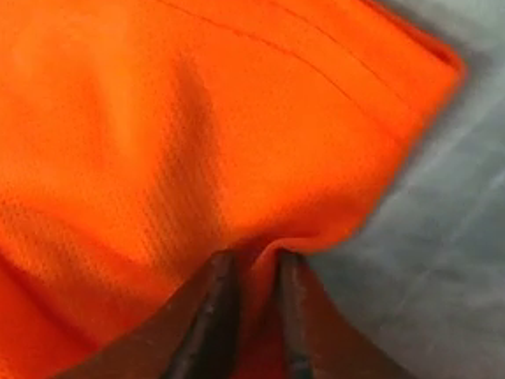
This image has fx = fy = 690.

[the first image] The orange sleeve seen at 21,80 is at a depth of 0.15m.
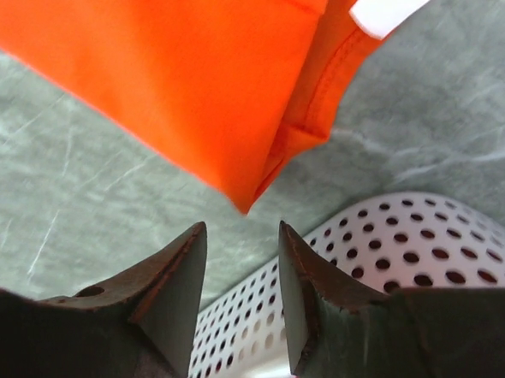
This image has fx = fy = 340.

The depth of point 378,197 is 0.19m.
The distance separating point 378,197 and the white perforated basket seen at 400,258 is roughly 0.05m.
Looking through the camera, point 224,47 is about 0.11m away.
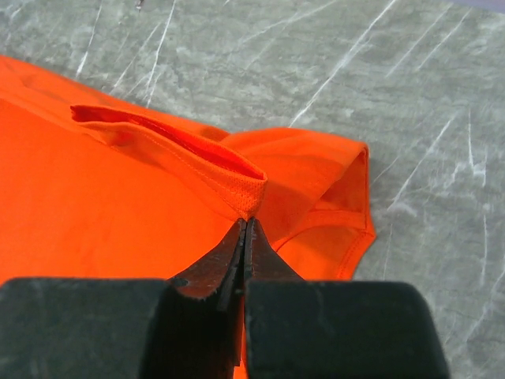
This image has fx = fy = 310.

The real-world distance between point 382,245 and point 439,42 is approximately 0.19m.
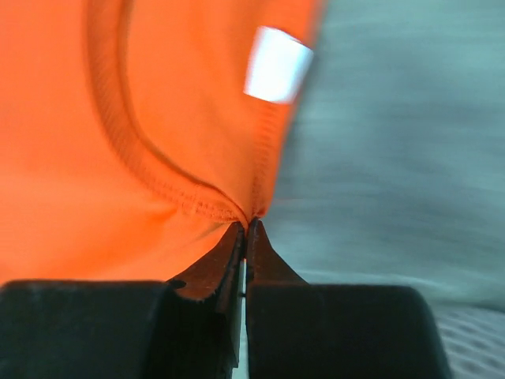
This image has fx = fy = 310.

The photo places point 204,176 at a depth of 0.16m.
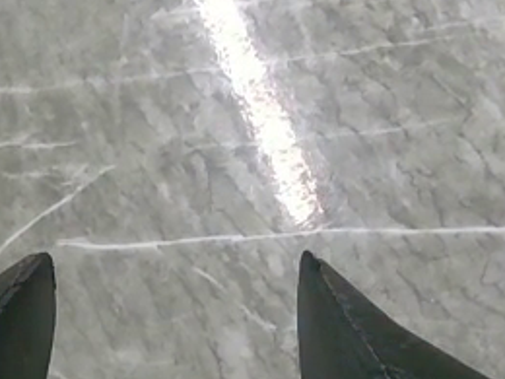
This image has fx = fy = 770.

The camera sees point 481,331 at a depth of 0.29m.
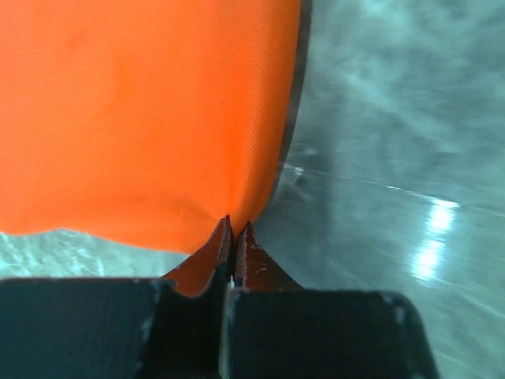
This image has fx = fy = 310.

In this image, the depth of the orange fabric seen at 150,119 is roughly 0.16m.
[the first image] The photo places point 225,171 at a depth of 0.14m.
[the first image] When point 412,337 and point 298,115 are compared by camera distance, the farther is point 412,337.
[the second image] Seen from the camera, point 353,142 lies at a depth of 0.17m.
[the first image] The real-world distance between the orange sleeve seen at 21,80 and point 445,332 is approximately 0.10m.
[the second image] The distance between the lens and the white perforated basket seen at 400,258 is 0.15m.
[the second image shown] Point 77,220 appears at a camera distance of 0.21m.
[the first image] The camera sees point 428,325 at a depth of 0.14m.
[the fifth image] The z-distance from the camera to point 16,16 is 0.39m.
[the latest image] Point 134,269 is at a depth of 0.18m.
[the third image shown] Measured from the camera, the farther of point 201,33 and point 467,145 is point 201,33.
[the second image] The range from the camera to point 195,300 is 0.12m.
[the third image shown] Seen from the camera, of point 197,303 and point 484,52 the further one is point 484,52.
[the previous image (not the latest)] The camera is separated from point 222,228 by 0.34m.
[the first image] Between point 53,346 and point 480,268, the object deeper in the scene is point 53,346.
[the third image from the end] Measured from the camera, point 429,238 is 0.19m away.
